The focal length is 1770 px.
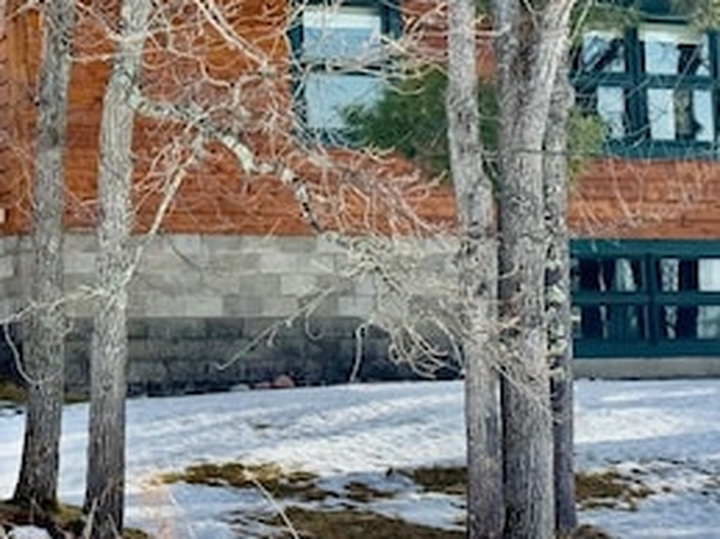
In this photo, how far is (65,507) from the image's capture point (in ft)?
38.7

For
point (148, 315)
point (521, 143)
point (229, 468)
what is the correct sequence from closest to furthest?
point (521, 143), point (229, 468), point (148, 315)

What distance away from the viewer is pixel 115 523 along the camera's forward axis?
11.3 metres

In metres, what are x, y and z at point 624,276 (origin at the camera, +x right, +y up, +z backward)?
(2.96, -0.07, -20.51)

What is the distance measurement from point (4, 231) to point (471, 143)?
26.6 ft

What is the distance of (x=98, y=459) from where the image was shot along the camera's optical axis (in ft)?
37.2

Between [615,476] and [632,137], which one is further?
[632,137]

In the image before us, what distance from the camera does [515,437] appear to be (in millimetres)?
11201

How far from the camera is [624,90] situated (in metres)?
20.7

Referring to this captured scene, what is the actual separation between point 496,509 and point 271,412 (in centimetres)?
498

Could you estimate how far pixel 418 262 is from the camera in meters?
10.4

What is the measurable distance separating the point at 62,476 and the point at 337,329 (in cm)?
609

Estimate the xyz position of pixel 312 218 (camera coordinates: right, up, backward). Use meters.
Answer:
(-0.28, 0.30, -10.40)

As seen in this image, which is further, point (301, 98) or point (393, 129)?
point (301, 98)

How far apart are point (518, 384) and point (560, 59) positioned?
2.45 meters

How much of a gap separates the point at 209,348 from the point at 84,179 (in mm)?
2150

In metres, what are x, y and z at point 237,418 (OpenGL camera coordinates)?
(-1.08, -1.31, -15.70)

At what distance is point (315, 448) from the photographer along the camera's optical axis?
48.7ft

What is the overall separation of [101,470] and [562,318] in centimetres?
320

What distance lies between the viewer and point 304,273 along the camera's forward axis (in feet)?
60.9

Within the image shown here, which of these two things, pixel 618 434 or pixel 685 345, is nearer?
pixel 618 434

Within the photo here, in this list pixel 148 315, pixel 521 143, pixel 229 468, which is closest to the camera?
pixel 521 143

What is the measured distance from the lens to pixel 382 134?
1305 centimetres
